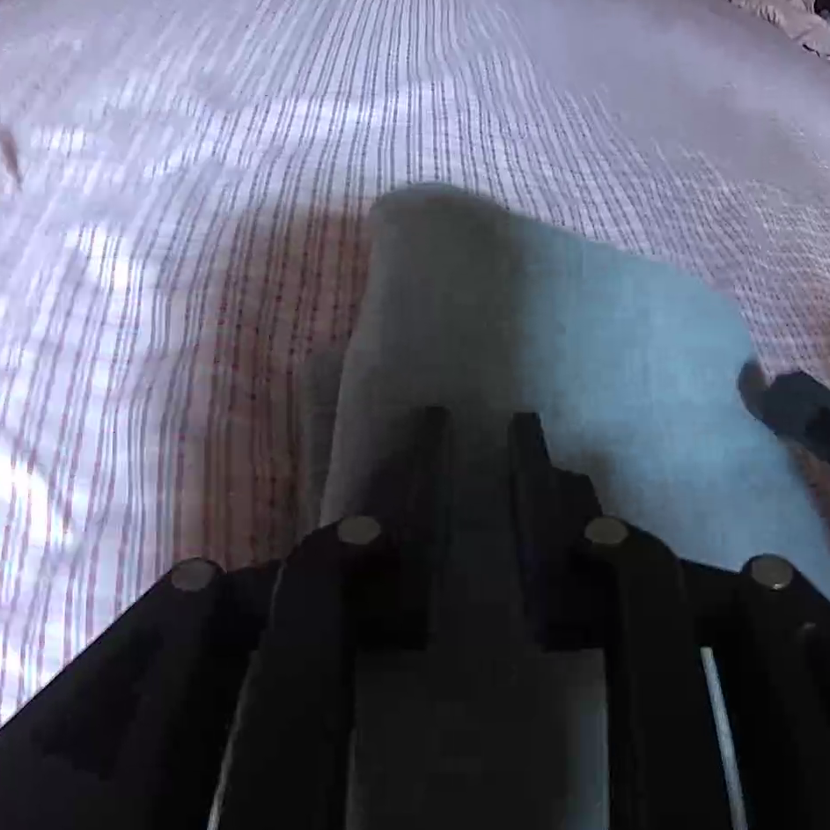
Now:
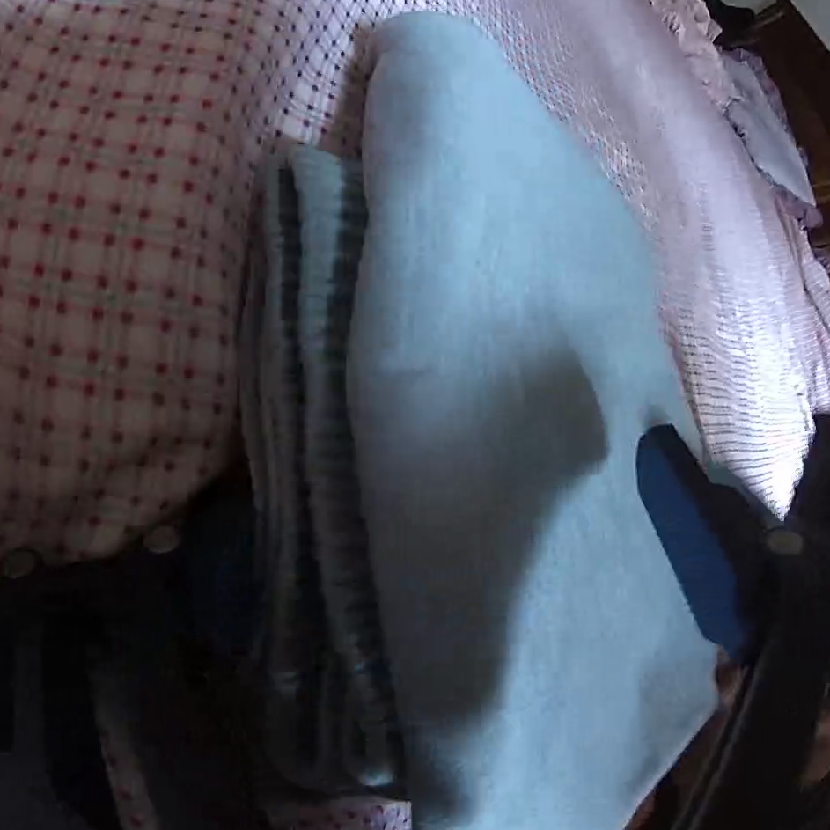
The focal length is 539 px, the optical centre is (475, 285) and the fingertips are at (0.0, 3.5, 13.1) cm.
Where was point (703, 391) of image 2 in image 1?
out of view
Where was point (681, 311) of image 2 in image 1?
out of view
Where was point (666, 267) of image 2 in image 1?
[818, 271]
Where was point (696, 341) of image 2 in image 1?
out of view
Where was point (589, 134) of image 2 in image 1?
[670, 185]
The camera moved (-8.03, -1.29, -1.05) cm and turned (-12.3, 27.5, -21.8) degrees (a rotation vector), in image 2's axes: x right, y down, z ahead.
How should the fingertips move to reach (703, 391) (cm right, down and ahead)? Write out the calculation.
In image 1: out of view, so can't triangulate
Depth by eye ≈ 33.1 cm
Right of the camera ≈ 15.2 cm
Down from the camera ≈ 7.0 cm
From the fingertips = (right, down, depth) − fingertips = (15.2, 7.0, 33.1) − (0.0, 3.5, 13.1) = (15.2, 3.5, 20.0) cm
Would the fingertips close on that exact spot? no
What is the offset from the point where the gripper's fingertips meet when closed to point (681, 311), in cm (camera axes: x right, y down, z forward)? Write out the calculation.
In image 1: out of view, so can't triangulate
Depth by eye ≈ 34.6 cm
Right of the camera ≈ 14.0 cm
Down from the camera ≈ 1.7 cm
From the fingertips = (right, down, depth) − fingertips = (14.0, 1.7, 34.6) − (0.0, 3.5, 13.1) = (14.0, -1.8, 21.5) cm
Would the fingertips close on that exact spot? no
